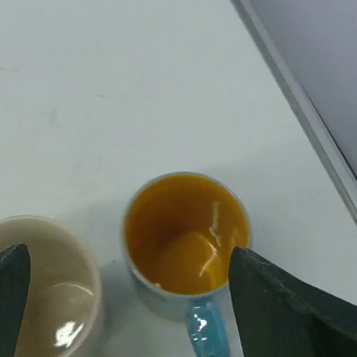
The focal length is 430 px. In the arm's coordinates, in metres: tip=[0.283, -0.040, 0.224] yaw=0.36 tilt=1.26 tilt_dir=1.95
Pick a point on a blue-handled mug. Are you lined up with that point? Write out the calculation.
Blue-handled mug: pixel (186, 231)
Going straight down, the gripper lands at: (152, 329)
Error right in the picture ≈ 0.031 m
Error up in the picture ≈ 0.081 m
Picture right, in the arm's axes = (cos(yaw), sin(yaw)) = (cos(0.36), sin(0.36)) = (0.936, 0.352)
Picture up, in the arm's axes = (-sin(yaw), cos(yaw)) = (-0.352, 0.936)
Move = error right * picture right + error up * picture up = 0.031 * (0.936, 0.352) + 0.081 * (-0.352, 0.936) = (0.001, 0.087) m
Goal = tip + move = (0.283, -0.040) + (0.001, 0.087) = (0.284, 0.047) m
Distance to move = sqrt(0.001^2 + 0.087^2) = 0.087 m
Lined up (within 0.02 m)? 0.087 >= 0.02, so no
